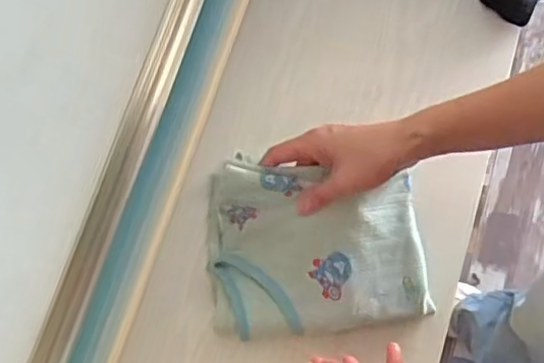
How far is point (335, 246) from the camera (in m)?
0.51
